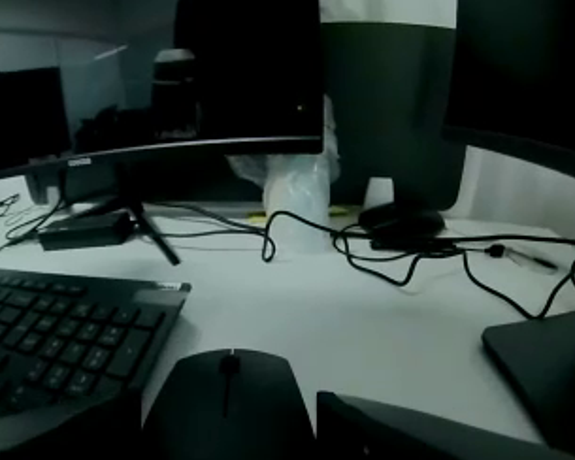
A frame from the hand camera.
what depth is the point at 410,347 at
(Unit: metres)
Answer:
About 0.191 m.
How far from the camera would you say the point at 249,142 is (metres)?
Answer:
0.287 m from the camera.
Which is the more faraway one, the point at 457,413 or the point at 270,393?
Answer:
The farther one is the point at 457,413.
